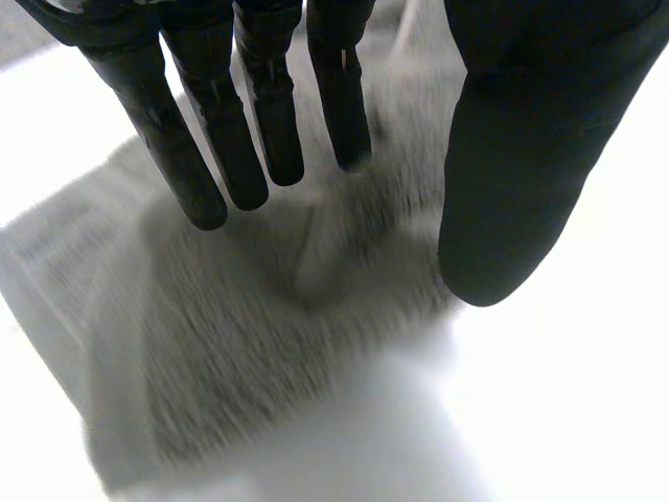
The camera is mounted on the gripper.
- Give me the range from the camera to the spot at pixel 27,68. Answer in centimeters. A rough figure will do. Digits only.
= 54
